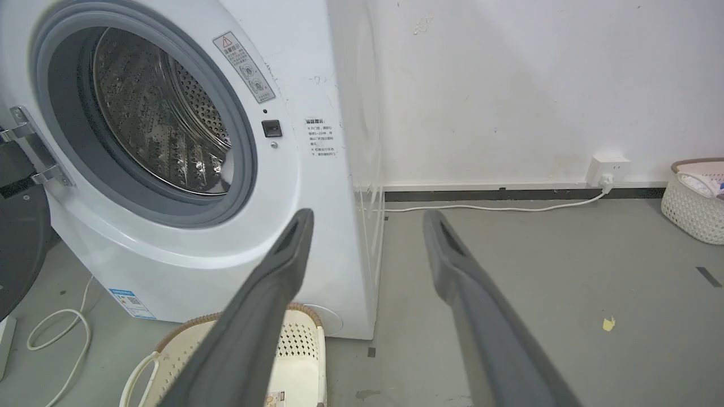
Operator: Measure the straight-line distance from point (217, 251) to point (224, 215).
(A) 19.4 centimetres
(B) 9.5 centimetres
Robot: (B) 9.5 centimetres
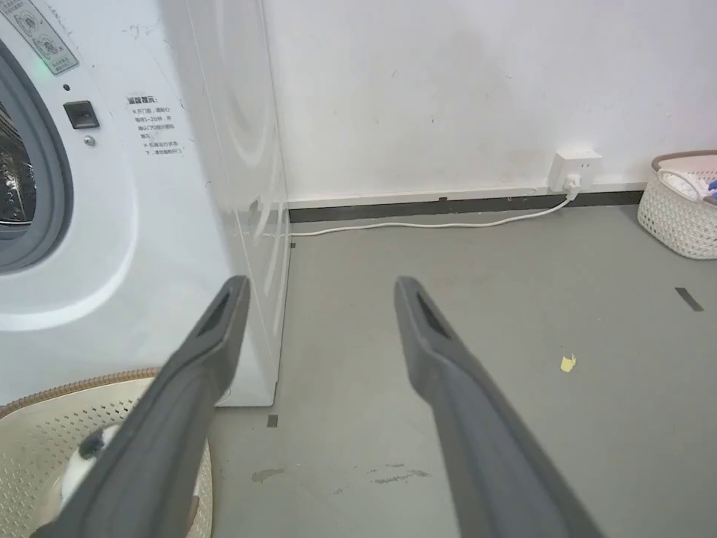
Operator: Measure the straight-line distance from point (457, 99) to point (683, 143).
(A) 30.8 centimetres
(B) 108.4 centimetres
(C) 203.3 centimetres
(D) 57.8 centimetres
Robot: (D) 57.8 centimetres
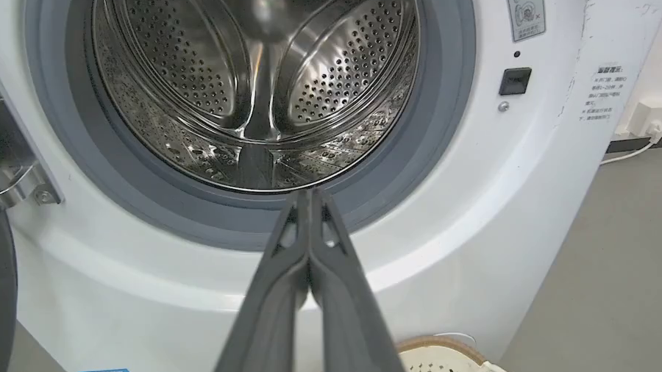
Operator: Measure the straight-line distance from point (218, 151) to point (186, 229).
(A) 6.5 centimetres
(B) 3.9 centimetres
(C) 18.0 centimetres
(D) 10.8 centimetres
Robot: (D) 10.8 centimetres
